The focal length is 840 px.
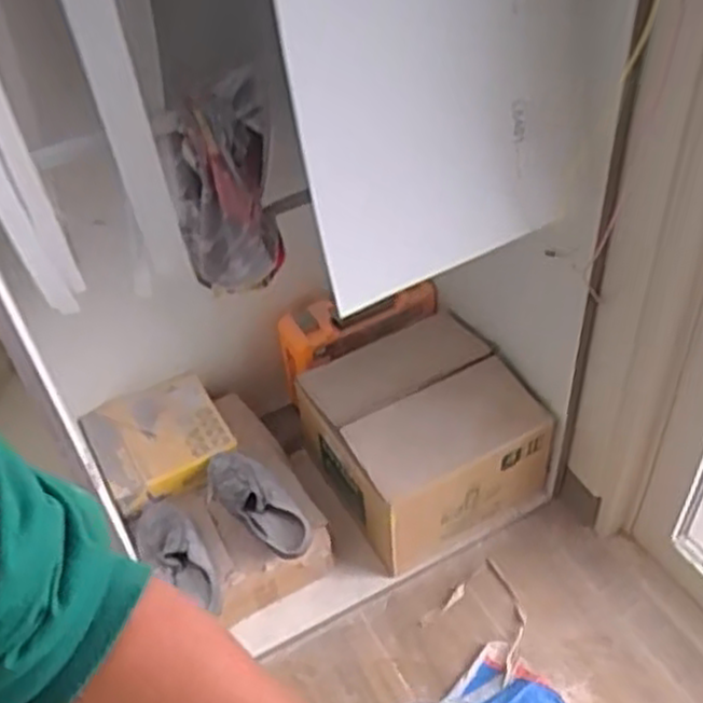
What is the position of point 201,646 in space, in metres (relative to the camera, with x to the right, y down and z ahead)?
(-0.065, 0.128, 0.359)

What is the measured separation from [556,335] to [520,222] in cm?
37.0

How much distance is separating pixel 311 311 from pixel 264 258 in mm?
441

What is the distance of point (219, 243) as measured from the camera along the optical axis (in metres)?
1.145

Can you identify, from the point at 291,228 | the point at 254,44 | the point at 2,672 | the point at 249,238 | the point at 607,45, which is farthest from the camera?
the point at 291,228

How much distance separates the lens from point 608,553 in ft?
5.032

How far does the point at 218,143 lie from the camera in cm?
106.4

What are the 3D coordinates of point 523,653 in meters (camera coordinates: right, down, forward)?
(0.297, 0.522, 1.412)

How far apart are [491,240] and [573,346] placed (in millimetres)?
399

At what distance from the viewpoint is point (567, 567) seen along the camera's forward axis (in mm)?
1522

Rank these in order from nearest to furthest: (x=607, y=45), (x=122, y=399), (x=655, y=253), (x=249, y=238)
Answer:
(x=607, y=45) → (x=249, y=238) → (x=655, y=253) → (x=122, y=399)

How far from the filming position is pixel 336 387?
1548mm

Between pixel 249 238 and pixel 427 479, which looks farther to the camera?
pixel 427 479

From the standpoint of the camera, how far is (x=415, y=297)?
1643 millimetres

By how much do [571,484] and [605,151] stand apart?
69.2 centimetres

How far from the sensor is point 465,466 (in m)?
1.449

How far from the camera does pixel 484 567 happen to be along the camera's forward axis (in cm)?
150.3

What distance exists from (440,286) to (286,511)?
1.634 ft

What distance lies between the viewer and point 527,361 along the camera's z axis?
1.493 meters

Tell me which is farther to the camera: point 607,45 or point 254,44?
point 607,45

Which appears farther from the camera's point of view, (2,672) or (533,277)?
(533,277)

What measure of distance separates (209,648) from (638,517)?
130.9 centimetres

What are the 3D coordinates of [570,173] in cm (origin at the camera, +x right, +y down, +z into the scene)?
(30.2, -24.4, 115.7)
